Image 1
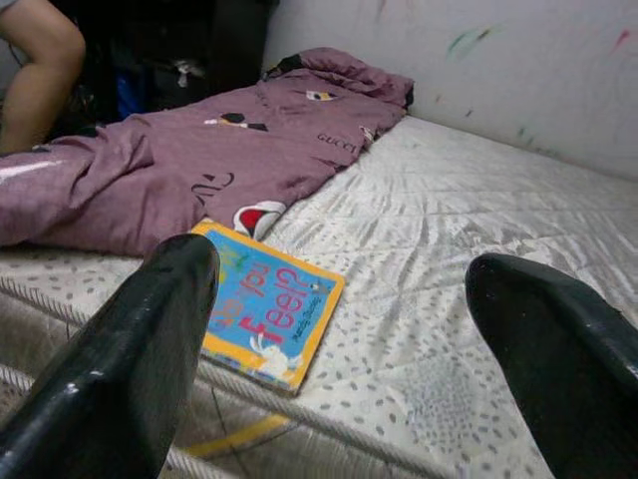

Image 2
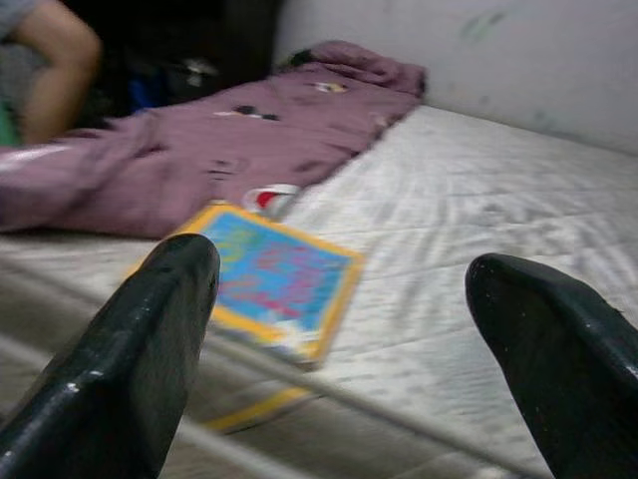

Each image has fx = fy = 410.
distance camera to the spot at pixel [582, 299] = 0.069 metres
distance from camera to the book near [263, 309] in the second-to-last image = 0.401 metres
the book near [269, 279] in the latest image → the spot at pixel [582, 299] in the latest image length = 0.341 metres
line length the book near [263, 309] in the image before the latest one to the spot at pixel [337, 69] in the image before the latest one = 1.205 metres
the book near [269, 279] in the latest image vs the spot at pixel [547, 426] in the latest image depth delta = 0.323 metres
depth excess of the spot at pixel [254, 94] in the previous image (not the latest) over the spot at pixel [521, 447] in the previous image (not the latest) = 0.756 metres
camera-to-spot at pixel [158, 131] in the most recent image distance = 0.508 metres
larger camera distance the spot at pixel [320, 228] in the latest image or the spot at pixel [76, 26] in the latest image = The spot at pixel [76, 26] in the latest image
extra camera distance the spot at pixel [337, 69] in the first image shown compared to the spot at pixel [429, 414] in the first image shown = 1.058 metres
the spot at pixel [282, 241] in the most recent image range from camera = 0.451 metres
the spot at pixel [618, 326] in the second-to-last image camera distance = 0.063 metres
